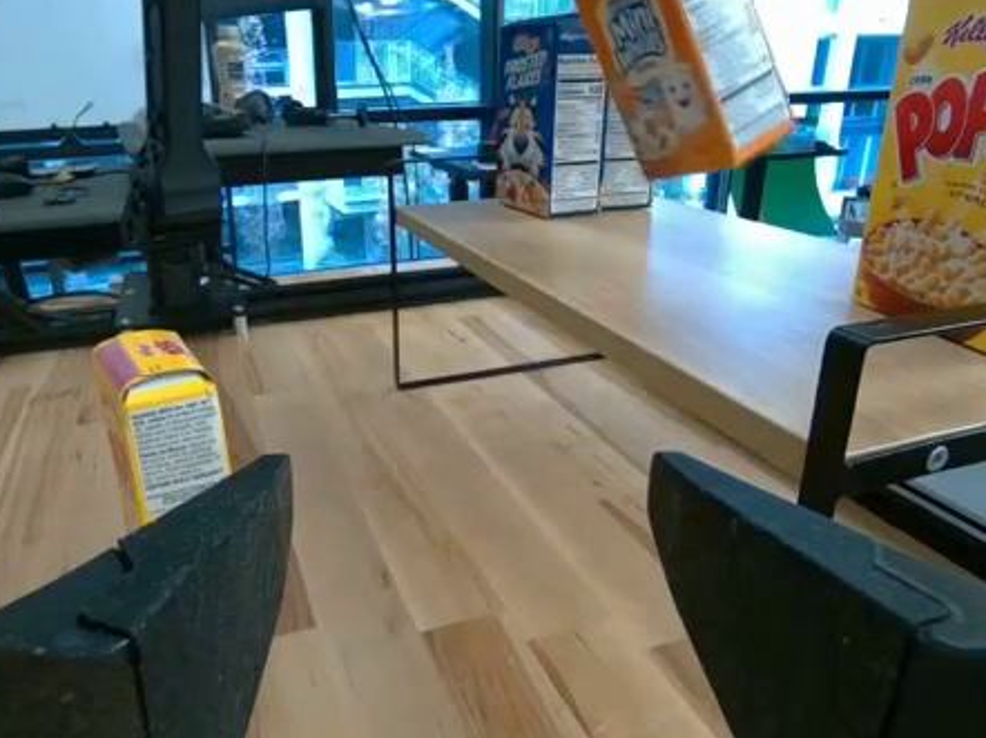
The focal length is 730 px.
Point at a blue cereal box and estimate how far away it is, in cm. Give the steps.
Position in the image: (547, 125)
Opposite edges: (548, 18), (548, 215)
Size in pixels = 215 − 18 = 197 px
True size ≈ 12.0 cm
Distance = focal length × true size ÷ size in pixels = 730 × 12.0 ÷ 197 = 44.5 cm
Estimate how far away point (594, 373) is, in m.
0.611
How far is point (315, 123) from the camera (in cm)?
135.4
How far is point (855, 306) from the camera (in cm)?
29.4
